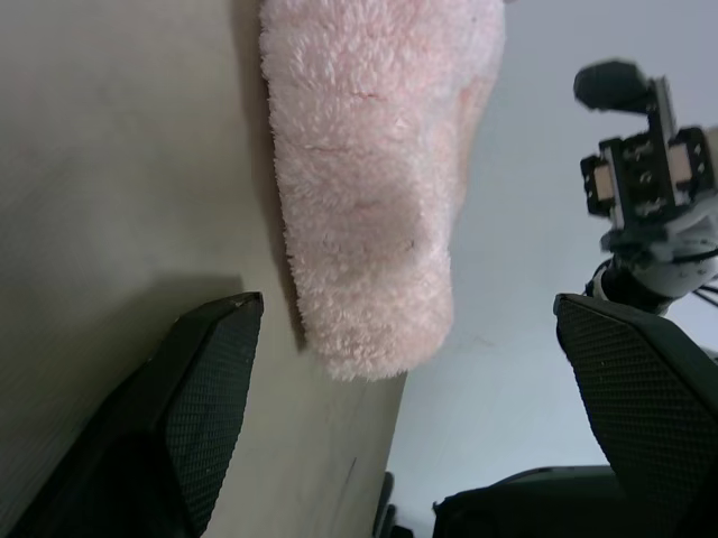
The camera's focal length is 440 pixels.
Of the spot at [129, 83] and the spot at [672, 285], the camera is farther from the spot at [672, 285].
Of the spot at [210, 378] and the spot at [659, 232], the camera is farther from the spot at [659, 232].
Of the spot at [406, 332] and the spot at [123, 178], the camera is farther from the spot at [406, 332].
